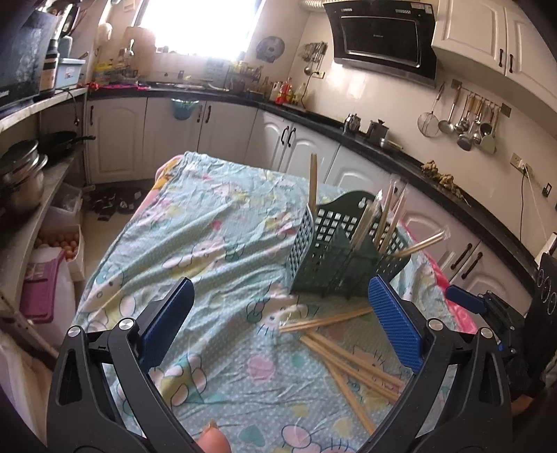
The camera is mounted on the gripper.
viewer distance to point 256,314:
26.4 centimeters
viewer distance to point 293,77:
182.9 centimeters
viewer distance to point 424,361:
4.7 centimeters
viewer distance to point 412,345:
6.1 centimeters
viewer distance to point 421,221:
71.0 centimeters
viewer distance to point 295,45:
168.0 centimeters
